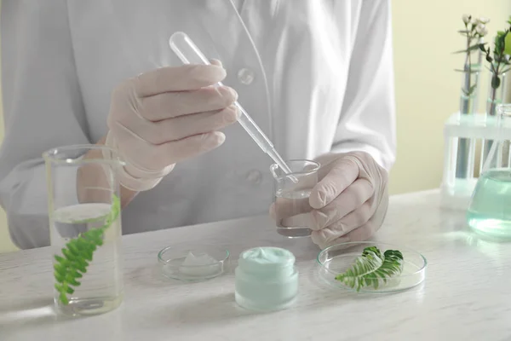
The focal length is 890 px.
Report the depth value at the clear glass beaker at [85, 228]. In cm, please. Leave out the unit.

63.0

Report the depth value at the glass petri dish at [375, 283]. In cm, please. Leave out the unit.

67.8

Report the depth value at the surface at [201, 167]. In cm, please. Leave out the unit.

90.0

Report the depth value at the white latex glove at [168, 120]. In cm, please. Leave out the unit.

74.4

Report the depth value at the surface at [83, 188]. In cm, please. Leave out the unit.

63.4

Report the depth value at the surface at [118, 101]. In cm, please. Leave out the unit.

75.4

